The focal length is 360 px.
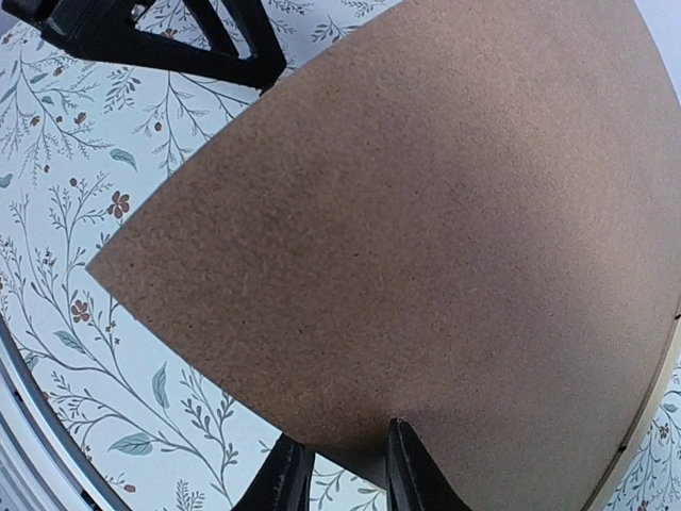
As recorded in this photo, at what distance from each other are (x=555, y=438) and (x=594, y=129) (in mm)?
143

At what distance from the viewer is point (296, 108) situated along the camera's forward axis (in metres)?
0.082

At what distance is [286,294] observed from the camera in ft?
0.262

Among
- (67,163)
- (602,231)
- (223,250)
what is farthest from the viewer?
(67,163)

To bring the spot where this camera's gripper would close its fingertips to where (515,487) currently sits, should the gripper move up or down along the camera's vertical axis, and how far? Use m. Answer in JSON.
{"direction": "down", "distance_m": 0.050}

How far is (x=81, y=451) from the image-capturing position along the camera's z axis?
17.2 centimetres

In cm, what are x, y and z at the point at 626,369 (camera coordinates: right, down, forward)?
(16.3, 6.7, 15.7)

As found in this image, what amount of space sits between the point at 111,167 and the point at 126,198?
3.1cm

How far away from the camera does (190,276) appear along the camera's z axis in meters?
0.069

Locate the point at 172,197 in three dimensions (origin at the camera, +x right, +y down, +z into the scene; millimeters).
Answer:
(-35, -11, 68)

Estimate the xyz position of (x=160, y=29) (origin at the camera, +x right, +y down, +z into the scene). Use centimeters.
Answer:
(-16.4, -20.2, 25.5)

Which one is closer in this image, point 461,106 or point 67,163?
point 461,106

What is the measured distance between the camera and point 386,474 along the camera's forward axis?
0.090 m

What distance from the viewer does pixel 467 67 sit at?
10.1 centimetres

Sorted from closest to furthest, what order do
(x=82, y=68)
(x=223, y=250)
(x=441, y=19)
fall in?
(x=223, y=250)
(x=441, y=19)
(x=82, y=68)

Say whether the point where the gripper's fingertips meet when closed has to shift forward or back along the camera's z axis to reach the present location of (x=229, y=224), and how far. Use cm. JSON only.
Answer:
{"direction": "back", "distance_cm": 1.9}

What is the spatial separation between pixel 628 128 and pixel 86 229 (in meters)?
0.342

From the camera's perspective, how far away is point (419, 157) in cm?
9.6

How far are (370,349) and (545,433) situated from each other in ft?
0.348

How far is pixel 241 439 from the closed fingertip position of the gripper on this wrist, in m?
0.127

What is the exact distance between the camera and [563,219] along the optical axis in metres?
0.123

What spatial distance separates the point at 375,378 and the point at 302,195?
0.050 meters

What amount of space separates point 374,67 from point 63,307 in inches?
9.44

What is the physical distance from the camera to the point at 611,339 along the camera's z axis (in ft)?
0.477

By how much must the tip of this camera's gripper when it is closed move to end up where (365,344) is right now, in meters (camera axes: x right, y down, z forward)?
(0.004, -0.030, -0.004)

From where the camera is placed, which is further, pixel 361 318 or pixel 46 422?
pixel 46 422

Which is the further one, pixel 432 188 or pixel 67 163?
pixel 67 163
